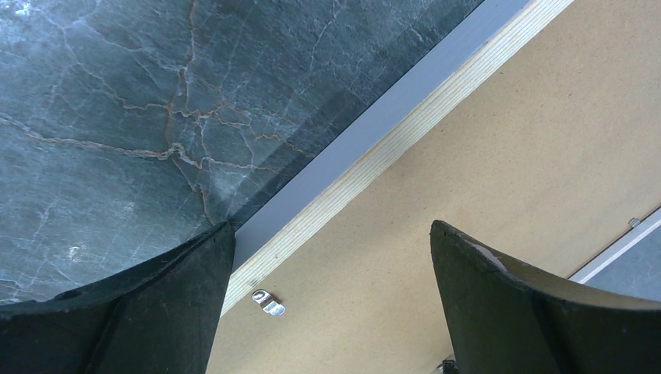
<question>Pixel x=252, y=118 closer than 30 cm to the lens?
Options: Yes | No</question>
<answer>Yes</answer>
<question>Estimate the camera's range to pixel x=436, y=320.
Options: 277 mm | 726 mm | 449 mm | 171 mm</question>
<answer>277 mm</answer>
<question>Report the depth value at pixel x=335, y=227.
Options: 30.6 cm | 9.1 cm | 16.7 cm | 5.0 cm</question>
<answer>16.7 cm</answer>
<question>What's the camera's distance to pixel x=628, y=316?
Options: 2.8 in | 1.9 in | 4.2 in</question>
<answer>1.9 in</answer>
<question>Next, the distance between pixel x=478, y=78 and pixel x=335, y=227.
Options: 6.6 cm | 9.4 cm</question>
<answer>9.4 cm</answer>
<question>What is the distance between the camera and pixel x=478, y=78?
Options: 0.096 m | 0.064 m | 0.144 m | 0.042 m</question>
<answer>0.144 m</answer>
